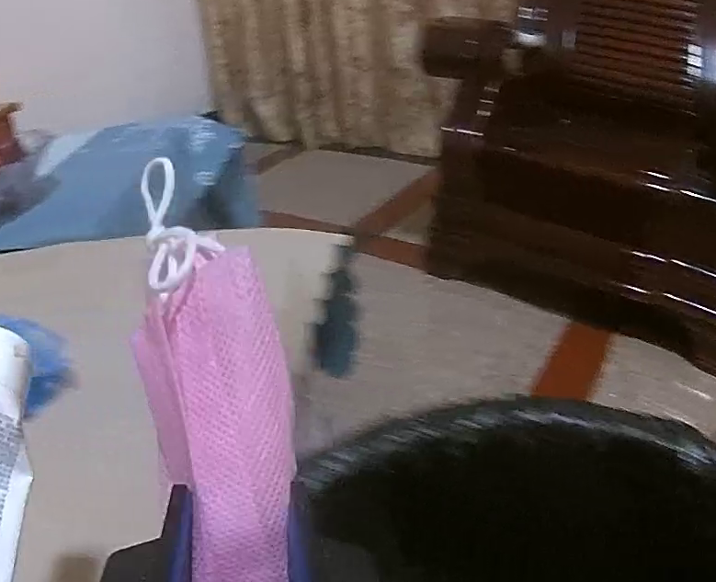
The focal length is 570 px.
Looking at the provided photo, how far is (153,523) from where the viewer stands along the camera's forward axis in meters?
0.268

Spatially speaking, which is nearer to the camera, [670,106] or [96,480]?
[96,480]

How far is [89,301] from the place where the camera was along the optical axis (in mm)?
472

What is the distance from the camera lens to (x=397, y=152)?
7.501 feet

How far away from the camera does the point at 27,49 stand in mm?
1690

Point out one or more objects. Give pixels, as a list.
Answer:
- pink mesh bag (223, 373)

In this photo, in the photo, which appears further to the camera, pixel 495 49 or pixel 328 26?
pixel 328 26

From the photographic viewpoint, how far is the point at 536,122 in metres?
1.384

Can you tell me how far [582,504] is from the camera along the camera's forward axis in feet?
0.906

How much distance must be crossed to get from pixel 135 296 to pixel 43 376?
0.459ft

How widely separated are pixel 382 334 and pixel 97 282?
807 millimetres

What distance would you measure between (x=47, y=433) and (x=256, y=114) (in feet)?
7.800

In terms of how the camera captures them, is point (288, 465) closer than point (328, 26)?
Yes

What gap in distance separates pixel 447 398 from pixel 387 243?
650 millimetres

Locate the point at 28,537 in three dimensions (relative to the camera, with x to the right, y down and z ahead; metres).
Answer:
(-0.181, 0.137, 0.255)

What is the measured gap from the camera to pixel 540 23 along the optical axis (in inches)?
58.60

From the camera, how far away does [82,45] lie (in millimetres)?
1895

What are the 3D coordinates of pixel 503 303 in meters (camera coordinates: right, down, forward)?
(0.345, 0.024, 1.310)
